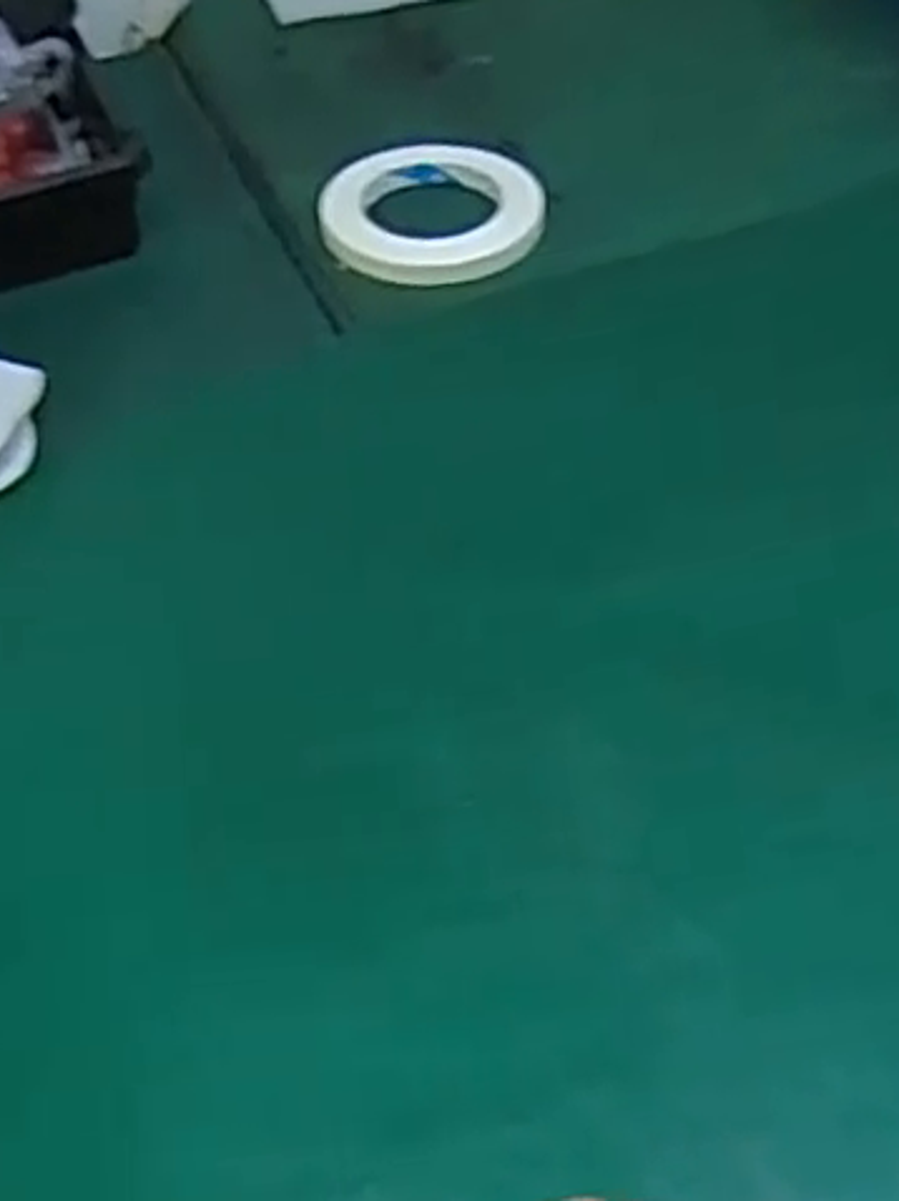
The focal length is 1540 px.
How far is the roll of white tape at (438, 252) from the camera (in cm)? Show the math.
Opposite edges: (316, 215), (547, 215)
Real size ≈ 12.4 cm
Apparent size = 547 - 316 = 231 px
Distance = focal length · real size / apparent size = 1540 · 12.4 / 231 = 82.7 cm
